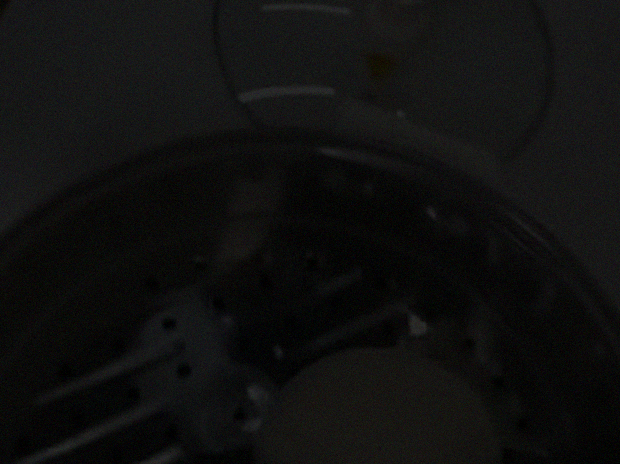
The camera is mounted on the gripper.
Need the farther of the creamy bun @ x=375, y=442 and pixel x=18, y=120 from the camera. pixel x=18, y=120
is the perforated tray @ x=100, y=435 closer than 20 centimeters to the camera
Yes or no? No
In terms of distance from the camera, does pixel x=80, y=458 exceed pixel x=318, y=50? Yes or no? No
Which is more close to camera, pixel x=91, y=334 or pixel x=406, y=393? pixel x=406, y=393
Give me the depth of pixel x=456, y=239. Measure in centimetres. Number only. 33.9
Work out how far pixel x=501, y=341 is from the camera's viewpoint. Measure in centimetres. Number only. 35.0
